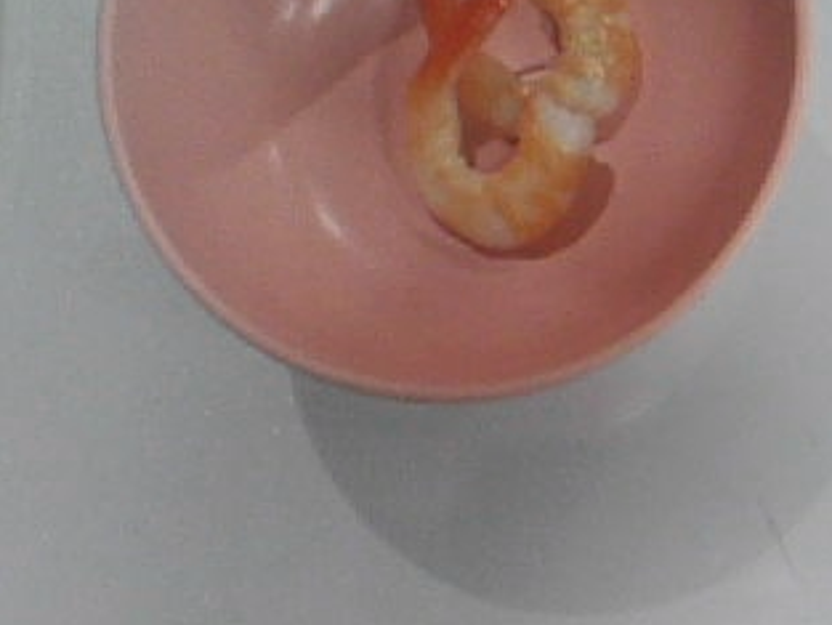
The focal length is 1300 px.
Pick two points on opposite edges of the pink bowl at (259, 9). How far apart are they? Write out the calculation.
Real size ≈ 13.0 cm
Edges: (104, 121), (796, 121)
Size in pixels = 796 - 104 = 692 px
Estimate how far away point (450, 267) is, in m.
0.296
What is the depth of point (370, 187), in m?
0.298
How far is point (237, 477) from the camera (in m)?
0.305
